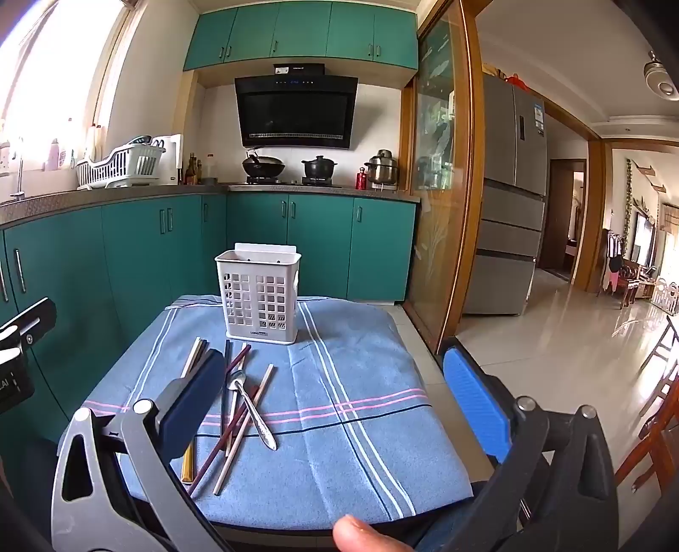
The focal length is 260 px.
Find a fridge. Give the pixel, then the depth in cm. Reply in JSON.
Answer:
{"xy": [509, 191], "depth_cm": 149.7}

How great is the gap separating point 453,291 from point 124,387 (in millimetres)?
1297

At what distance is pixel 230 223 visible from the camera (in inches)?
65.00

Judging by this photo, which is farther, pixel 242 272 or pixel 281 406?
pixel 242 272

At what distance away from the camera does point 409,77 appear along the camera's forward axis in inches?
62.22

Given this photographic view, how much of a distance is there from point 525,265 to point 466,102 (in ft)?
4.361

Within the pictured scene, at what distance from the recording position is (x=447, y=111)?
120.2 cm

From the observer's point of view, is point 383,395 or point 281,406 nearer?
point 281,406

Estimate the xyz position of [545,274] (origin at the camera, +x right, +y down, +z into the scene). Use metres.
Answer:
(3.422, -0.024, 3.276)

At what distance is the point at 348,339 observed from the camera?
19.66 inches

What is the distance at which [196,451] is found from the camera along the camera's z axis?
22.2 centimetres

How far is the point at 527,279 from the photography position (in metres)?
1.686

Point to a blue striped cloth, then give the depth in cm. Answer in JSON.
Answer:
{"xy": [360, 425], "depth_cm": 30.0}

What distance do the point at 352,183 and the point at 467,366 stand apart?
2173 millimetres

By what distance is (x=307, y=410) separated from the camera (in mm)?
322

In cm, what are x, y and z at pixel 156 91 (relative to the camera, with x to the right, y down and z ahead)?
(-122.8, -125.5, 112.3)

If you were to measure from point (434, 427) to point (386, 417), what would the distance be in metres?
0.070

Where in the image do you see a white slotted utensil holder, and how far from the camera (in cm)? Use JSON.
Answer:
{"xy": [261, 293], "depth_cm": 43.9}

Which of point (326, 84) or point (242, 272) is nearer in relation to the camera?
point (242, 272)

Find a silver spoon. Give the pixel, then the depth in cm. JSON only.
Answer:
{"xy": [250, 403], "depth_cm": 31.4}

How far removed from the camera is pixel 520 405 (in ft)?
0.207

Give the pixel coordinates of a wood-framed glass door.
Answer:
(441, 191)
